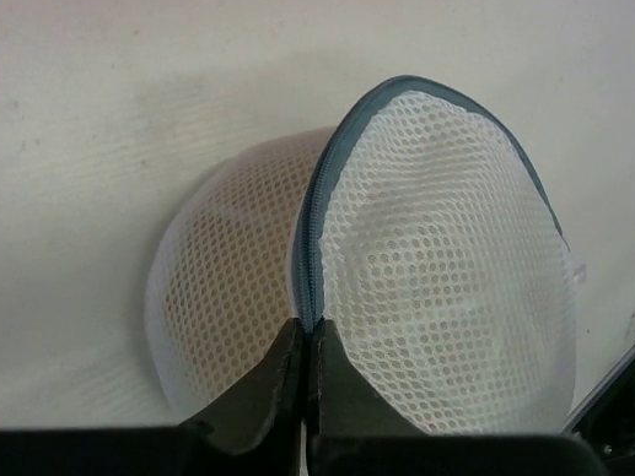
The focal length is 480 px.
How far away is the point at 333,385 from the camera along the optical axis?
91 mm

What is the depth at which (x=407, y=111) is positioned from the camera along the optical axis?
18.7 centimetres

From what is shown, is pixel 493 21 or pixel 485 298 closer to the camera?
pixel 485 298

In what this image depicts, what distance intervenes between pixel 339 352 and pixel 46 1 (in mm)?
211

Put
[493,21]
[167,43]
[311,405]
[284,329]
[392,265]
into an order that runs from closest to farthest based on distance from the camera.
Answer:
[311,405]
[284,329]
[392,265]
[167,43]
[493,21]

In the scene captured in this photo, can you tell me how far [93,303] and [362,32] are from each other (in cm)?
22.7

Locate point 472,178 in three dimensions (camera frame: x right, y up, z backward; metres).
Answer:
(0.064, 0.024, -0.193)

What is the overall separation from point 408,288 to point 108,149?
0.157m

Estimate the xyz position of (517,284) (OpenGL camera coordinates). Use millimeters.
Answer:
(88, -20, -204)

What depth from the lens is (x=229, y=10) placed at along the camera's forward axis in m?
0.263

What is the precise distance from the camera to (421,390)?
168mm

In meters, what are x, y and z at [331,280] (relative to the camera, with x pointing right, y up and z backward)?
(0.004, -0.014, -0.155)

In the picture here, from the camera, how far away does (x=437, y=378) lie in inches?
6.79

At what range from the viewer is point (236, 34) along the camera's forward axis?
265mm

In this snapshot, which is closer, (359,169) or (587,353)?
(359,169)

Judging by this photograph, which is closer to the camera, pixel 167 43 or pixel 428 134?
pixel 428 134

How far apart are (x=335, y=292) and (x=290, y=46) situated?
0.183 meters

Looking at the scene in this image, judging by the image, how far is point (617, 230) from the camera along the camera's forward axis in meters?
0.481

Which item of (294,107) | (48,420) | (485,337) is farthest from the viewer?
(294,107)

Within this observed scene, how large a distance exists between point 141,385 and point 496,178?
0.194 meters

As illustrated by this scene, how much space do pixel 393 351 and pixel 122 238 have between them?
0.473 feet

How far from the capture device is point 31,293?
0.214 metres

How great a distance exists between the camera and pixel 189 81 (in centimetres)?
25.2
